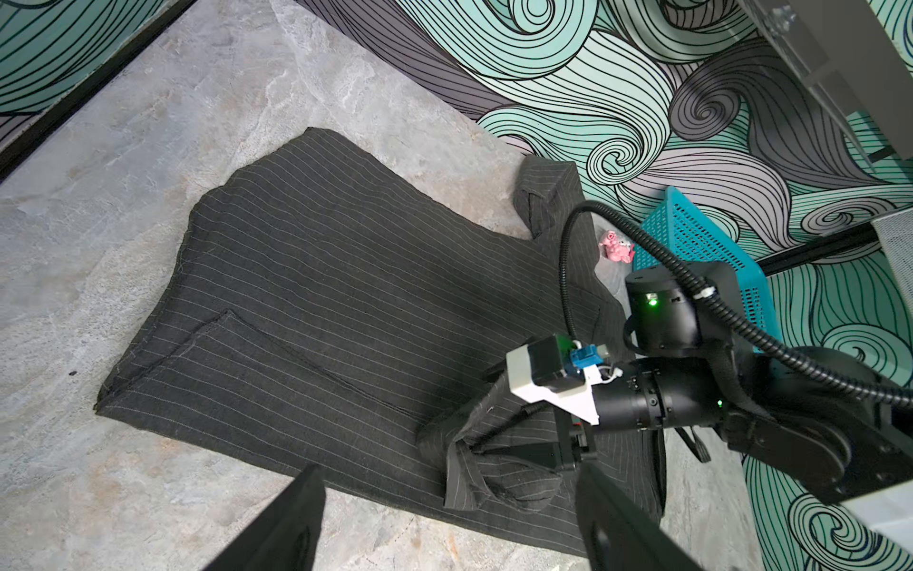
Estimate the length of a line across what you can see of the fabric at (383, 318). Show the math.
Real size ~ 35.8 cm
Edge pixels: (337, 488), (419, 192)
Apparent size = sqrt((419 - 337)**2 + (488 - 192)**2) = 307 px
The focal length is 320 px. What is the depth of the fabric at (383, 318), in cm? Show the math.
Depth = focal length * real size / apparent size = 320 * 35.8 / 307 = 37.3 cm
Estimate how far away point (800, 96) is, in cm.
49.9
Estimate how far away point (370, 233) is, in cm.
41.4
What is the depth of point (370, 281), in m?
0.391
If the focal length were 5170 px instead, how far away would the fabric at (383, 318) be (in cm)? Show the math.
Depth = focal length * real size / apparent size = 5170 * 35.8 / 307 = 602.9 cm
